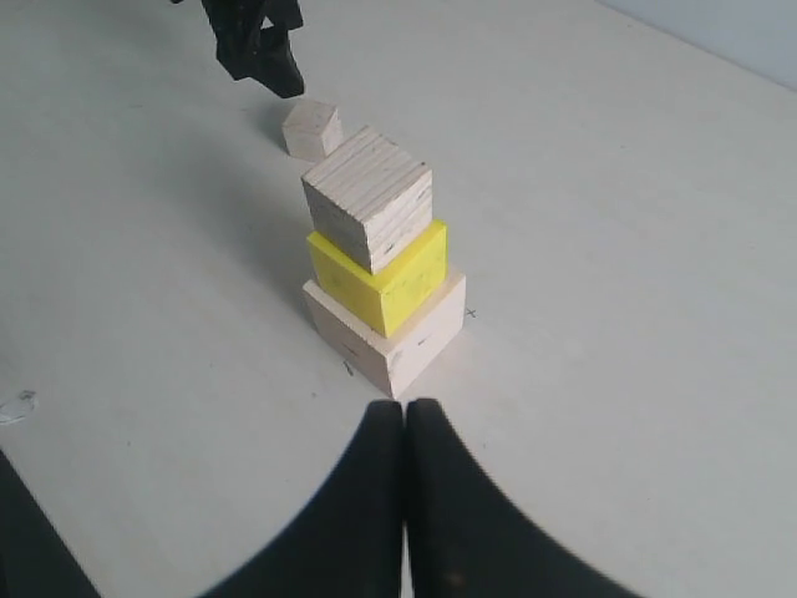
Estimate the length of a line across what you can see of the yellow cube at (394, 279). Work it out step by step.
Real size ~ 8.2 cm
Opposite edges: (321, 287), (445, 274)
Apparent size = sqrt((445 - 321)**2 + (287 - 274)**2) = 125 px
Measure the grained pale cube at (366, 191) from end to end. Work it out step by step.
Real size ~ 6.7 cm
Opposite edges: (330, 156), (414, 239)
Apparent size = sqrt((414 - 330)**2 + (239 - 156)**2) = 118 px
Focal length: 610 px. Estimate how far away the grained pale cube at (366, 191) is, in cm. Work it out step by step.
Depth = focal length * real size / apparent size = 610 * 6.7 / 118 = 34.6 cm
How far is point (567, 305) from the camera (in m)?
0.49
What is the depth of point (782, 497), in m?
0.41
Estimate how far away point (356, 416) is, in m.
0.46
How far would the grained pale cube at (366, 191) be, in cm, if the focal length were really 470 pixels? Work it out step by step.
Depth = focal length * real size / apparent size = 470 * 6.7 / 118 = 26.7 cm
